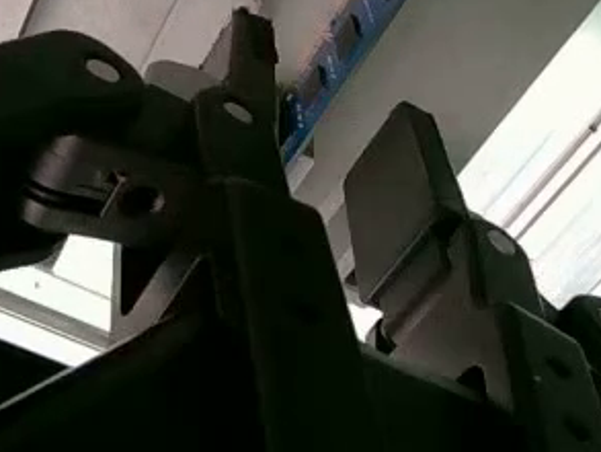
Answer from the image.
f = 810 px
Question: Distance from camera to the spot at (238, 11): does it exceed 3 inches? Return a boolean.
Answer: true

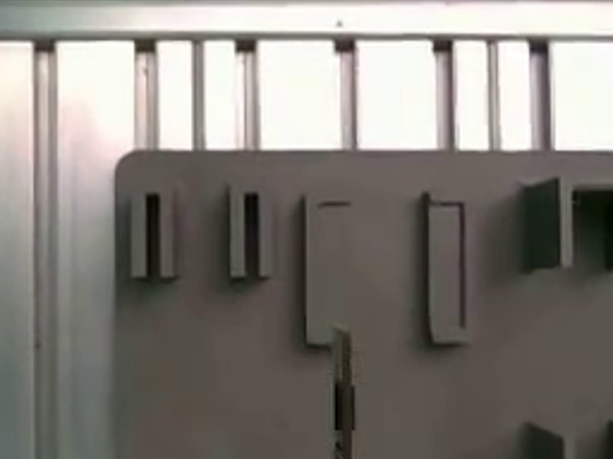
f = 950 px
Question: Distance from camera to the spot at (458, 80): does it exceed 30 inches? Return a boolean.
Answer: false

